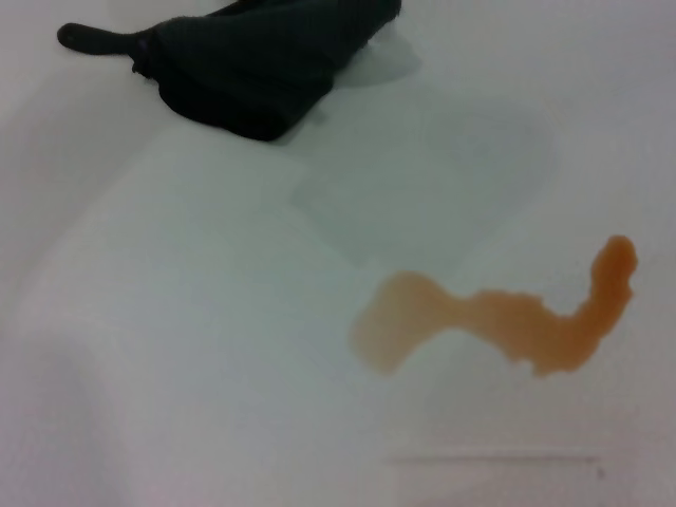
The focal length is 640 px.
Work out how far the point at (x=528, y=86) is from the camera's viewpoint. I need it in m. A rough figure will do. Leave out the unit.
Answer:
0.33
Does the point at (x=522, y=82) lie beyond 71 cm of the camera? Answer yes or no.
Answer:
no
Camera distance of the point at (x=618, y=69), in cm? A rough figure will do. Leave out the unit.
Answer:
33
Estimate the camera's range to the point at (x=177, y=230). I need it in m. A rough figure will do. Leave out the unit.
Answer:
0.29
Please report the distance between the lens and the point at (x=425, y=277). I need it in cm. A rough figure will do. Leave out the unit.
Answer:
28
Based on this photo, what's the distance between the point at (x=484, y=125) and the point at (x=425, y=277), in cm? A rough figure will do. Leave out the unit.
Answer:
9
